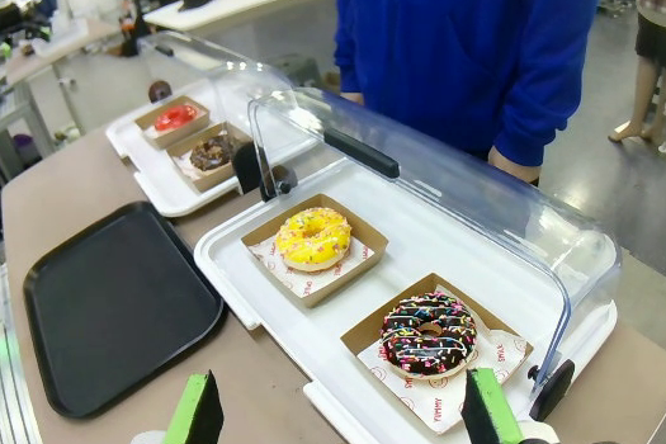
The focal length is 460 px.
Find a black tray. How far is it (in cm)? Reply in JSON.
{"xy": [121, 300], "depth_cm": 55.1}
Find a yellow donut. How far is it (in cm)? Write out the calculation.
Pixel: (312, 240)
Endpoints: (280, 251), (349, 228)
Size in the image = √((349 - 280)² + (251 - 228)²) = 73 px
Physical size ≈ 9.0 cm
Depth = focal length × physical size / size in the image = 460 × 9.0 / 73 = 56.7 cm
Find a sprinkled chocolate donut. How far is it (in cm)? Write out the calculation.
Pixel: (437, 350)
Endpoints: (382, 342), (475, 327)
Size in the image = √((475 - 382)² + (342 - 327)²) = 94 px
Physical size ≈ 9.0 cm
Depth = focal length × physical size / size in the image = 460 × 9.0 / 94 = 44.0 cm
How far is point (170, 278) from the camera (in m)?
0.571
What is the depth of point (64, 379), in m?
0.461
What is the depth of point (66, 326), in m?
0.523
